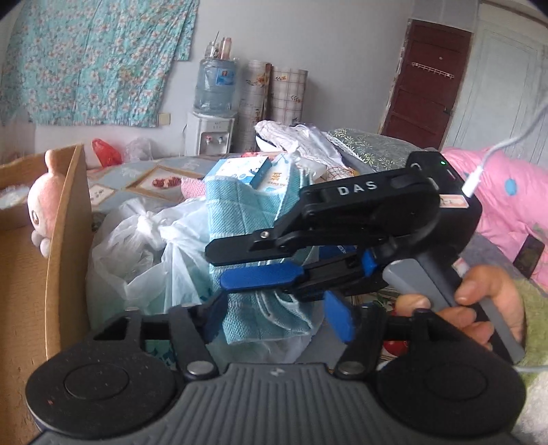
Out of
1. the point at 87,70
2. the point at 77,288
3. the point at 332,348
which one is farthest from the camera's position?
the point at 87,70

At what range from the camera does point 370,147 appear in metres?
0.699

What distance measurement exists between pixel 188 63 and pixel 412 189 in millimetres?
1840

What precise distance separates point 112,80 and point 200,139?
0.774 metres

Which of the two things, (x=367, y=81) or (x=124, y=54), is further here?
(x=367, y=81)

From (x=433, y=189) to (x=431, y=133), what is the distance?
9.017 ft

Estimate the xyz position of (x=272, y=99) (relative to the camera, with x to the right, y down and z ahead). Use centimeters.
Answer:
(-4.0, -103.0, 174.5)

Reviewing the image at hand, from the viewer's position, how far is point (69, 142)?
1.224 m

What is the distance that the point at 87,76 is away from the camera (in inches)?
41.05

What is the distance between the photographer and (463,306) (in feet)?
0.398

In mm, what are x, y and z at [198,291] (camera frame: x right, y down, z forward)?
(-58, 41, 178)

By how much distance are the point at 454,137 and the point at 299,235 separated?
273.5cm

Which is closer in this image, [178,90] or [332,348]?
[332,348]

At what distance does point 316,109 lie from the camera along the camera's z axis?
2100mm

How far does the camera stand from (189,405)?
0.151 ft

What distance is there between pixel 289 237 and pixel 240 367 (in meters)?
0.086

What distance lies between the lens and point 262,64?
4.953 ft

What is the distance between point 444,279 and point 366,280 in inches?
2.48

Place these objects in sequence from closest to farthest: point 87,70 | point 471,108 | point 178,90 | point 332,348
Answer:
1. point 332,348
2. point 87,70
3. point 178,90
4. point 471,108

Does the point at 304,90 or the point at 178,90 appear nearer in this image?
the point at 178,90

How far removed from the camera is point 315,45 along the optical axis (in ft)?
5.571

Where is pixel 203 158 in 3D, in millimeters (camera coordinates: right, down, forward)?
(-184, -192, 603)

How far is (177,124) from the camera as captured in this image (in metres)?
1.627
